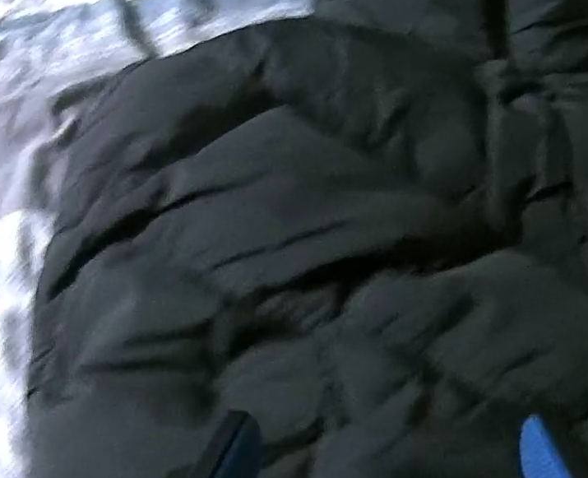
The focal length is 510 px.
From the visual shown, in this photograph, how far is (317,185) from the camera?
7.91 inches

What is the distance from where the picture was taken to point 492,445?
0.138 metres

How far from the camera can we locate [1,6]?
456 millimetres

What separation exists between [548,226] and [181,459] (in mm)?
222

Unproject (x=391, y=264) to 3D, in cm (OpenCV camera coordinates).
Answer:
(3.6, 0.9, 18.3)

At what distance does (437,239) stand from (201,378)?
10.3 cm

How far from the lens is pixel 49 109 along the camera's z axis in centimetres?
35.1

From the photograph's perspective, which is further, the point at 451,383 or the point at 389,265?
the point at 389,265

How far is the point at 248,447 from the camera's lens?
10.6 cm

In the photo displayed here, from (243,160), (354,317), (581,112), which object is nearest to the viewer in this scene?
(354,317)

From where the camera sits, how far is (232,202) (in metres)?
0.198

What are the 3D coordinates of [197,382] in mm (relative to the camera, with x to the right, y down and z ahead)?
(-34, 48, 168)

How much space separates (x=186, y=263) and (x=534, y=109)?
0.215 metres

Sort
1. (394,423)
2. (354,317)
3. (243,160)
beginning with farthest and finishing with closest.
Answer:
(243,160) > (354,317) > (394,423)

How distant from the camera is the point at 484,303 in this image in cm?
16.6

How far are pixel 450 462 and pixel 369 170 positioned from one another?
12.6 centimetres

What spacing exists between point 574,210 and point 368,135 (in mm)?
127

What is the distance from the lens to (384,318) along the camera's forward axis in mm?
167

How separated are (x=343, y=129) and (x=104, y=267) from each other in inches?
5.75

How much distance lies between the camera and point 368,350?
16.2cm

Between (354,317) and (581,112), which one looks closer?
(354,317)

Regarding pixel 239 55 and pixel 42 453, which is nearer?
pixel 42 453

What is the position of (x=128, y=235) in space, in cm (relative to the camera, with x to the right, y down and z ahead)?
(-7.0, -0.2, 20.4)
